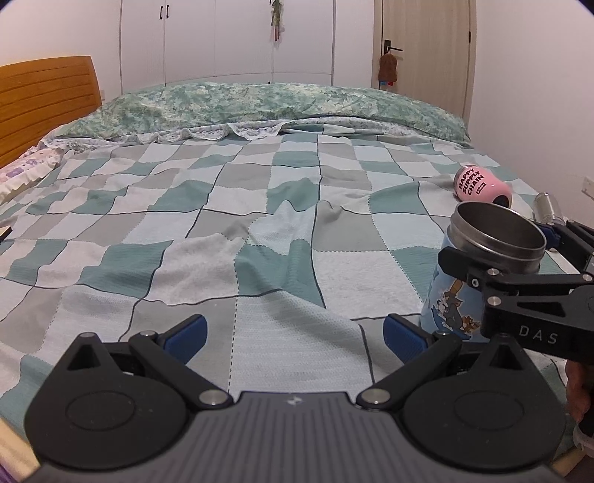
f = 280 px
Pixel <120, 103> — depth? Report lengths in mm. 884
Which lies at the greater depth: pixel <464, 208> or pixel <502, 140>? pixel <502, 140>
For my depth test, please say which of pixel <270, 302> and pixel <176, 245> is the farther object. pixel <176, 245>
Give me the range from the camera to pixel <388, 90>. Report lengths in mm. 1785
distance camera pixel <289, 37>
Report lengths in mm. 1567
